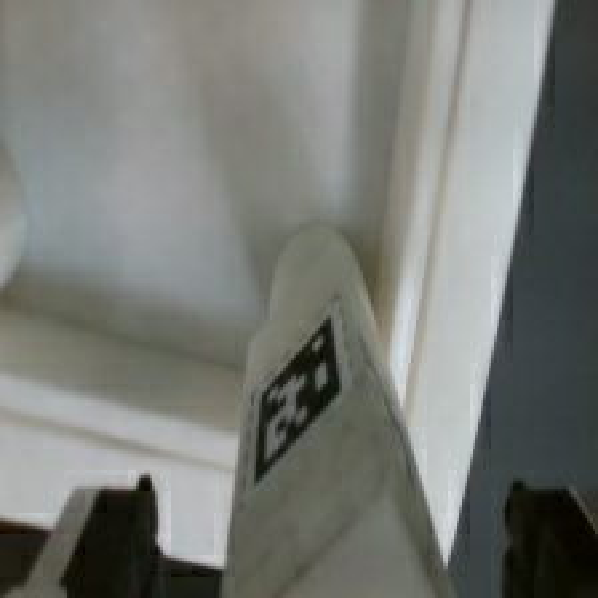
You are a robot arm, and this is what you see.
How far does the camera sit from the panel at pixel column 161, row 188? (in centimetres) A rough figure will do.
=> 14 centimetres
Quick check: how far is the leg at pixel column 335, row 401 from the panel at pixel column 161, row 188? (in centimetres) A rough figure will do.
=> 8 centimetres
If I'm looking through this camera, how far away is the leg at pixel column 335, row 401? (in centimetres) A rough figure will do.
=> 8 centimetres
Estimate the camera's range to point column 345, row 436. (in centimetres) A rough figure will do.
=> 7 centimetres
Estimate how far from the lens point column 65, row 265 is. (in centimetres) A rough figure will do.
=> 14 centimetres
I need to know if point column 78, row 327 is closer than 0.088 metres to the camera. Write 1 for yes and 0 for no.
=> 0
